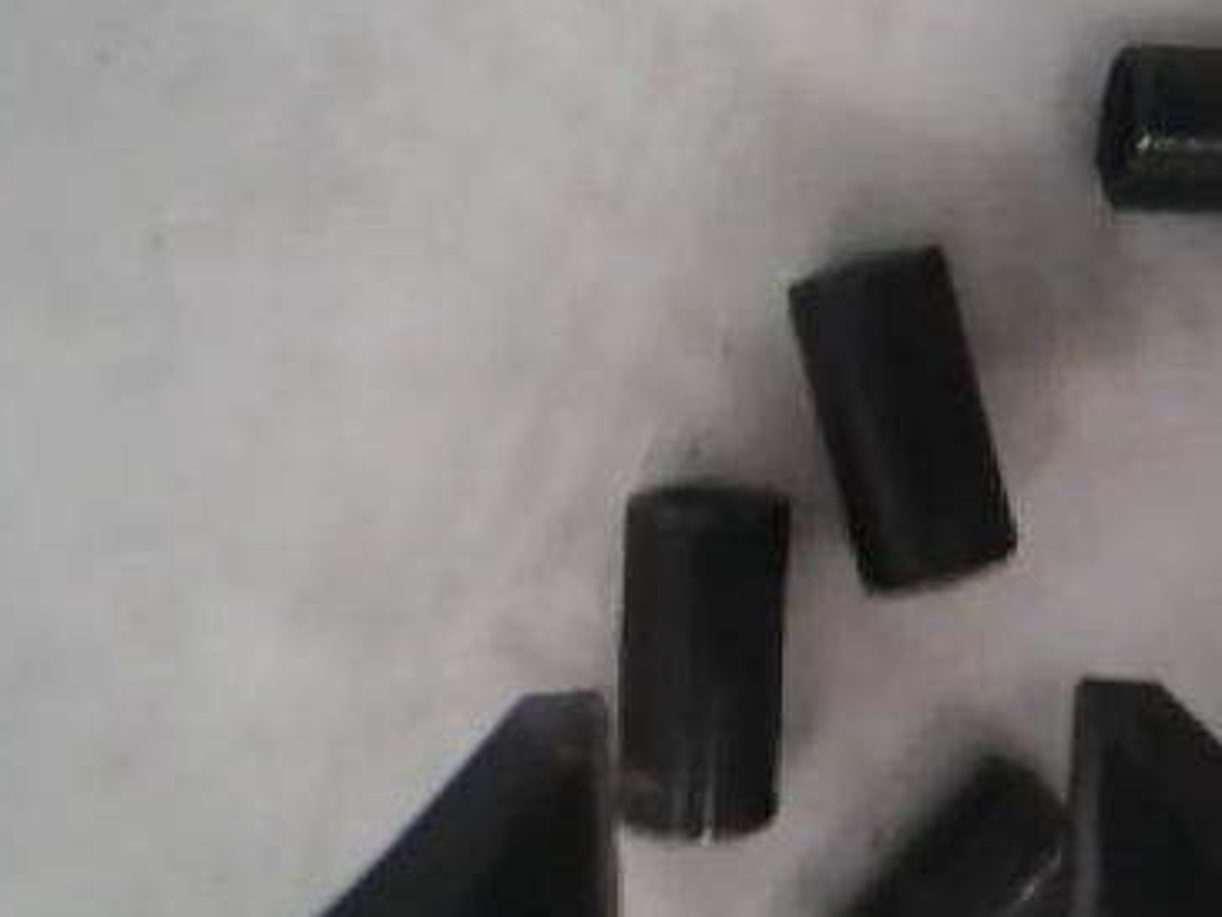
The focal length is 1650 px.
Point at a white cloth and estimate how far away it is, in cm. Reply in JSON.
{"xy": [253, 115], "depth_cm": 17.9}
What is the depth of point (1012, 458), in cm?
18.9
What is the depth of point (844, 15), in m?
0.186
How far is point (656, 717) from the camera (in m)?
0.169
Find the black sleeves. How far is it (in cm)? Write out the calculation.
Position in the image: (904, 421)
Endpoints: (860, 256), (943, 582)
Size in pixels = sqrt((943 - 860)^2 + (582 - 256)^2) = 336 px
Real size: about 3.5 cm
Depth = focal length * real size / size in pixels = 1650 * 3.5 / 336 = 17.2 cm
